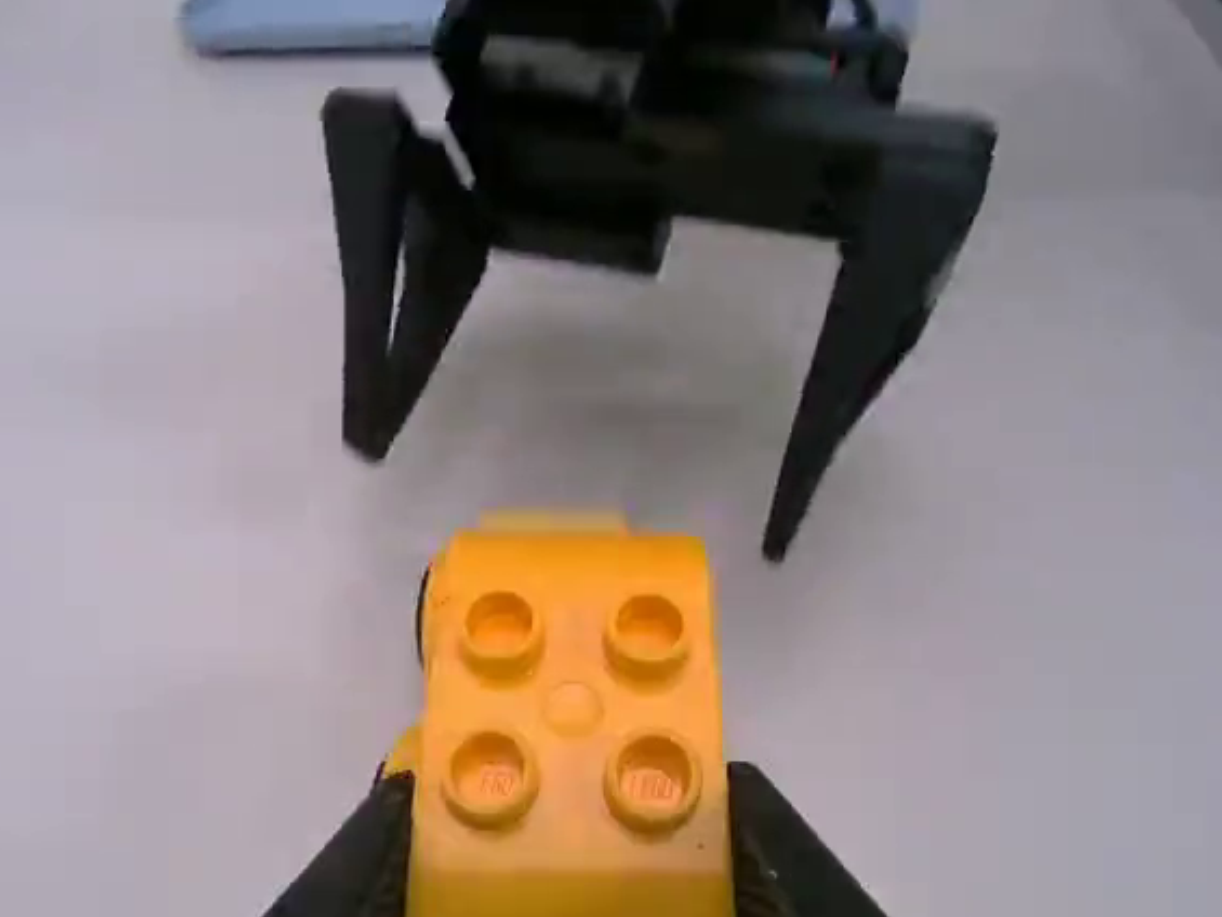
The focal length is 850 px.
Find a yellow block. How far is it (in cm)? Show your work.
Position in the image: (572, 853)
Opposite edges: (420, 773), (723, 773)
Size in the image = 723 − 420 = 303 px
True size ≈ 3.1 cm
Depth = focal length × true size / size in the image = 850 × 3.1 / 303 = 8.7 cm
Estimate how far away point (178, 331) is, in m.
0.300
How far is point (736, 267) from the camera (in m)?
0.305
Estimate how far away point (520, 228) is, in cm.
22.3
